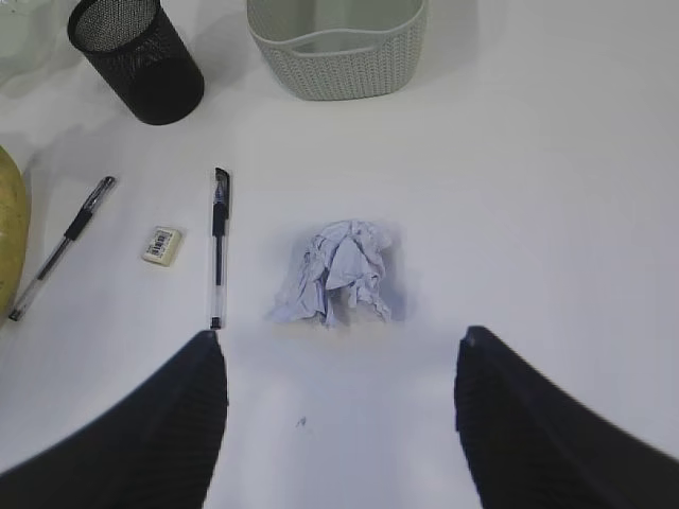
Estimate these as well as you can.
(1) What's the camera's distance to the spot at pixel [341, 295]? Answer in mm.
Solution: 418 mm.
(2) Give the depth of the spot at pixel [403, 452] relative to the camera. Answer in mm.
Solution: 367 mm.
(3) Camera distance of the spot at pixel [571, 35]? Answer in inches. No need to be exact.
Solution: 19 in.
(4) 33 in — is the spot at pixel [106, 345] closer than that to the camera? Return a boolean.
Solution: True
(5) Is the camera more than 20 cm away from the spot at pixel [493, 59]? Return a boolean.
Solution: True
